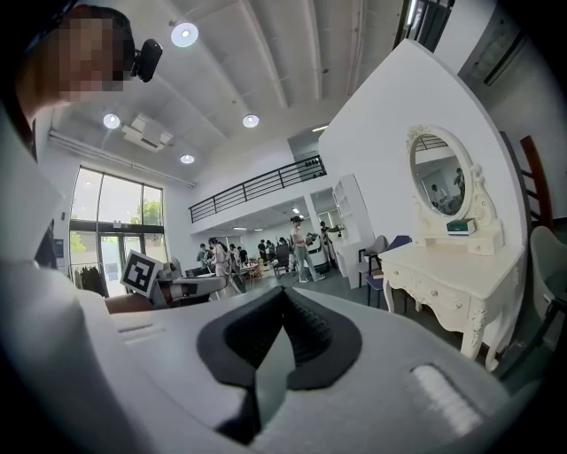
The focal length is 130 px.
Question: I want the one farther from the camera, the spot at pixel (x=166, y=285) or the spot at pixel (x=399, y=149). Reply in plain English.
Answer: Of the spot at pixel (x=166, y=285) and the spot at pixel (x=399, y=149), the more distant from the viewpoint is the spot at pixel (x=399, y=149).

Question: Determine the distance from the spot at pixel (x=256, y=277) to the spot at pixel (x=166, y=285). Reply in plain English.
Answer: In the real scene, the spot at pixel (x=256, y=277) and the spot at pixel (x=166, y=285) are separated by 4.51 metres, point to point.

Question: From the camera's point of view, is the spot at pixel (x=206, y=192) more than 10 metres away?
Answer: No

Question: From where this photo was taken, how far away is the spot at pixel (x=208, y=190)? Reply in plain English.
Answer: Along the camera's viewing axis, the spot at pixel (x=208, y=190) is 5.20 metres out.

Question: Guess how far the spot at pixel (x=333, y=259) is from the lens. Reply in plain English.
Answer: The camera is separated from the spot at pixel (x=333, y=259) by 3.33 metres.

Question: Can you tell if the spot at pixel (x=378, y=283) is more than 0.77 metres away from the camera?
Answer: Yes

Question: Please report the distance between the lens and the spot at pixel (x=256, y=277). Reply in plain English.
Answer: The camera sees the spot at pixel (x=256, y=277) at a depth of 4.31 metres.

